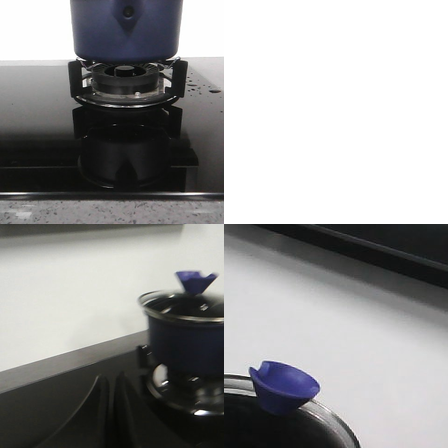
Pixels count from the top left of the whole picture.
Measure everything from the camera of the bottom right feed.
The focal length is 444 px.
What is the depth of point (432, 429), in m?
0.586
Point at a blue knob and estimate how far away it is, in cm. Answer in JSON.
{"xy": [283, 385], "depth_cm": 39.1}
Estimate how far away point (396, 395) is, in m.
0.603
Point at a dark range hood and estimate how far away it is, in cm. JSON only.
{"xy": [412, 230], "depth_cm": 52.9}
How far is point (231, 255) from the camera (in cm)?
70.3
